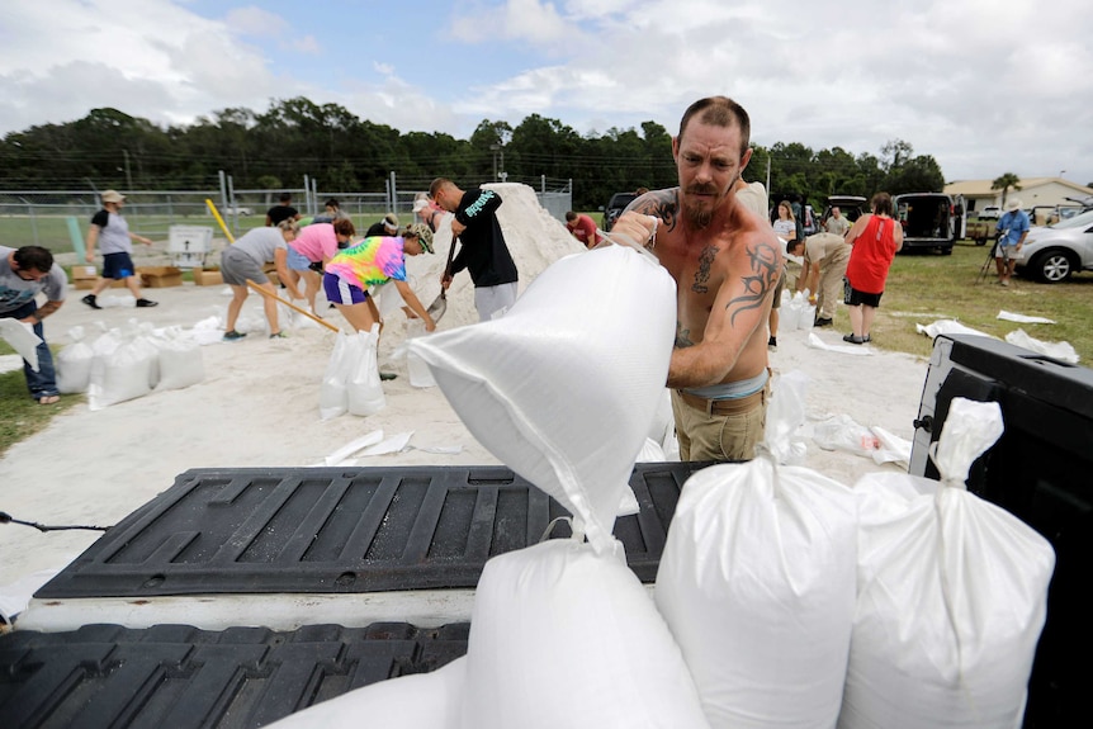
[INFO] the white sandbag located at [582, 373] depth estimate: 97cm
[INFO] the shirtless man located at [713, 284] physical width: 40cm
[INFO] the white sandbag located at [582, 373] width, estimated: 37cm
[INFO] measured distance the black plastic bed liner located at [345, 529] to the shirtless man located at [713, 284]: 99cm
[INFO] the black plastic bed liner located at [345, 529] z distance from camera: 148cm
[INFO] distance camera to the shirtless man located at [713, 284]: 161cm
